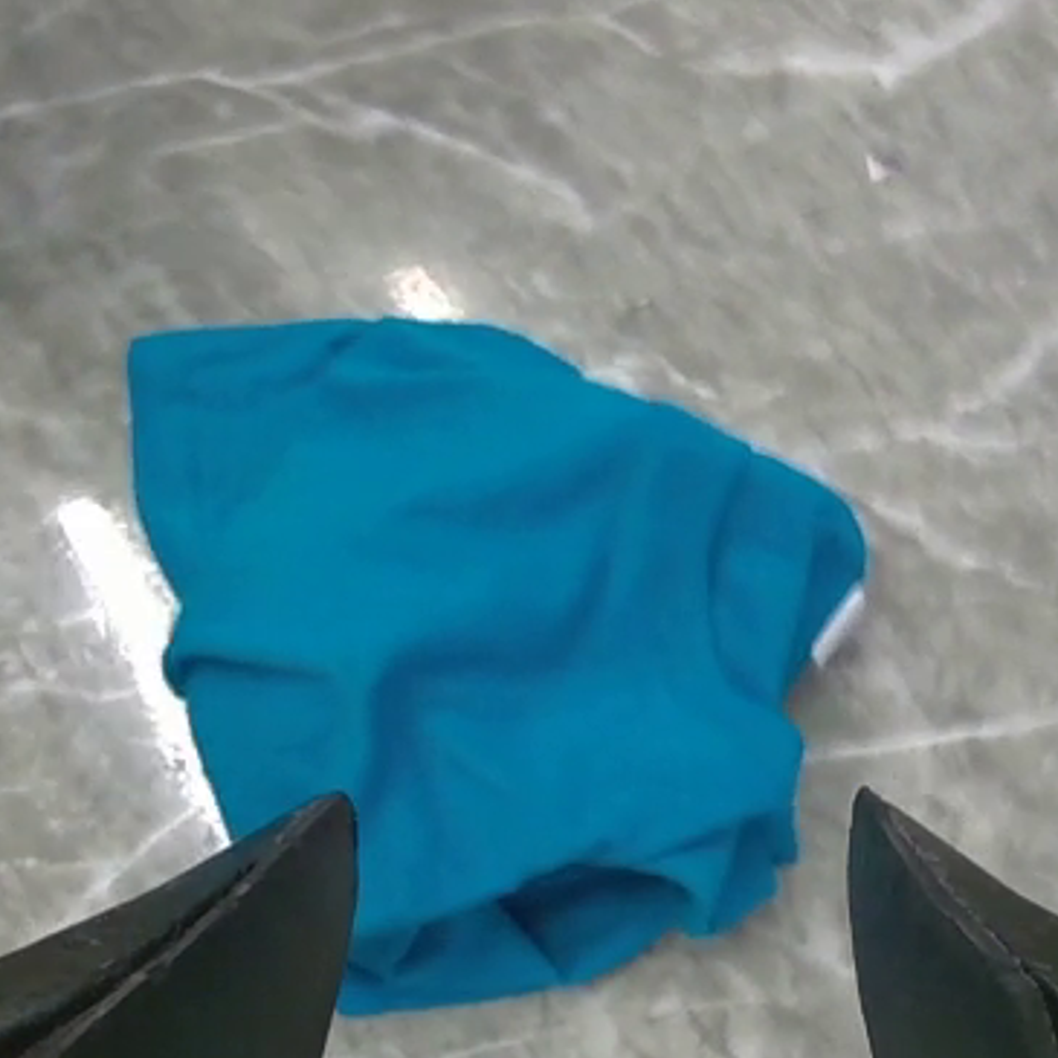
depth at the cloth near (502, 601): 29 centimeters
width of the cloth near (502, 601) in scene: 19 centimeters
